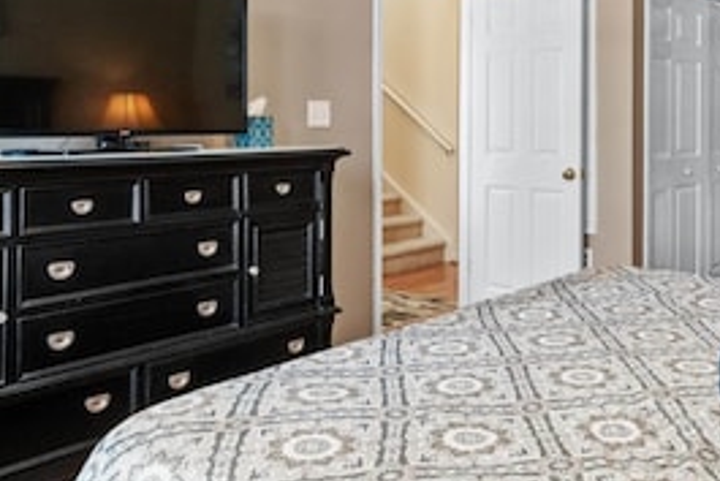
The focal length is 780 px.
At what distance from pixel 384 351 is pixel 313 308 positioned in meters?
1.47

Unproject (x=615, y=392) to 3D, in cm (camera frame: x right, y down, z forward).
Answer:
(51, 30, 153)

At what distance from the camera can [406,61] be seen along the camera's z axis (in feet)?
22.9

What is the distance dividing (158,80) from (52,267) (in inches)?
30.5

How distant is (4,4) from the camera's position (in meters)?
2.67

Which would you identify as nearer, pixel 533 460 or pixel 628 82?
pixel 533 460

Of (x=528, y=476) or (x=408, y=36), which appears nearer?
(x=528, y=476)

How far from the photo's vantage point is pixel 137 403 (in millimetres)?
2869

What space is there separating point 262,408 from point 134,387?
140cm

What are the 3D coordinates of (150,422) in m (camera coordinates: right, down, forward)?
(-0.34, 0.30, 1.56)

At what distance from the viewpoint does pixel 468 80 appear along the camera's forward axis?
4.47m

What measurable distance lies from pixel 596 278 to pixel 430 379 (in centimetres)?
102

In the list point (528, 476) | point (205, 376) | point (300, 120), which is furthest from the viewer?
point (300, 120)

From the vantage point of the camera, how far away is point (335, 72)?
390cm

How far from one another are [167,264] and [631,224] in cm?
235

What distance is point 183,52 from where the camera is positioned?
10.1 ft

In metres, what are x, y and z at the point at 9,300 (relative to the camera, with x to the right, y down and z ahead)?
(-0.93, 0.14, 2.57)

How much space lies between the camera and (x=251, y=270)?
309 cm

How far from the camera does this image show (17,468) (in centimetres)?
267

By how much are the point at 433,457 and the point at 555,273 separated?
3.02 meters

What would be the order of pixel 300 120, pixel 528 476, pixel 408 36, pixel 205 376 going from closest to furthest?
pixel 528 476, pixel 205 376, pixel 300 120, pixel 408 36

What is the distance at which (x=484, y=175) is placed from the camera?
4.46 meters

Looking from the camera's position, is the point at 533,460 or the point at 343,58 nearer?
the point at 533,460
